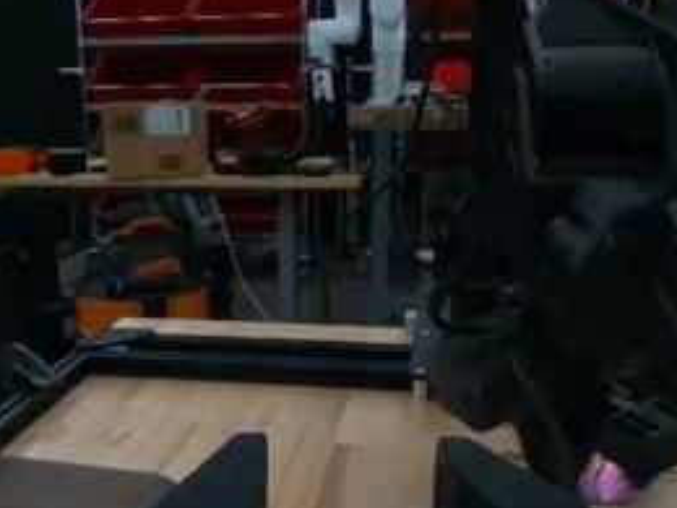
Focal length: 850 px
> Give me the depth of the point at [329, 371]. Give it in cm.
About 76.0 centimeters from the camera.
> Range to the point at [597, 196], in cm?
Maybe 41.5 centimeters.
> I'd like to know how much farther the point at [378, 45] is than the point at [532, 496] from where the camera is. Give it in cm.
About 261.4 centimeters.
